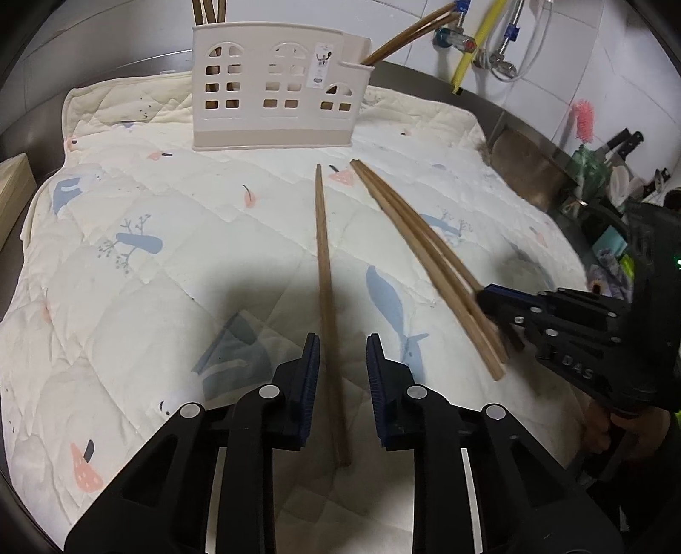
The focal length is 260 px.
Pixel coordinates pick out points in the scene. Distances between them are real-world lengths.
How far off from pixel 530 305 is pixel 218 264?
205mm

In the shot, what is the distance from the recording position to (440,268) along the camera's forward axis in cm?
18.6

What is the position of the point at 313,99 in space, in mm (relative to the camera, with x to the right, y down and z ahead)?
(-30, -184, 228)

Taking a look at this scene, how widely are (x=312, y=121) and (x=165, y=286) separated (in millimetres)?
223

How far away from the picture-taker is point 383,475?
96 mm

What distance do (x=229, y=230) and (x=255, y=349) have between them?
90 mm

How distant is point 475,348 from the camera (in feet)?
0.49

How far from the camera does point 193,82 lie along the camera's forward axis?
0.17 metres

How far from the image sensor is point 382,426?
0.217 ft

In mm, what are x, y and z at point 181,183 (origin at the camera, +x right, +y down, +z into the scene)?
(-144, -82, 192)

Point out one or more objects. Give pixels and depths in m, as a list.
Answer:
- metal pan [528,171]: 0.322 m
- quilted mat [169,238]: 0.154 m
- single wooden chopstick [324,273]: 0.164 m
- beige house-shaped utensil holder [273,86]: 0.202 m

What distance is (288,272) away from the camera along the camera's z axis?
0.16 m

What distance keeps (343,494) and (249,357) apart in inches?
3.22

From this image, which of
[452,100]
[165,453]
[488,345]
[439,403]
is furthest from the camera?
[452,100]

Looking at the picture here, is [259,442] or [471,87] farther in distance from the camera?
[471,87]

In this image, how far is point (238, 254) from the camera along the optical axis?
0.523ft

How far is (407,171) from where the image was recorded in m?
0.29

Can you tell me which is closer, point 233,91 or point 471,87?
point 233,91
